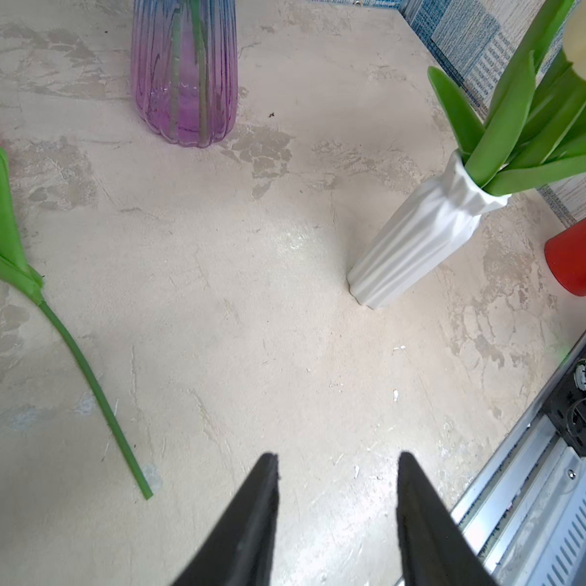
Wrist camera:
1. Scanning the image from left to right, would you reach the white vase after or before the gripper? Format: JSON
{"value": "after"}
2. After exchanging the two side halves of this picture, would the right half contain the white vase? Format: JSON
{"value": "no"}
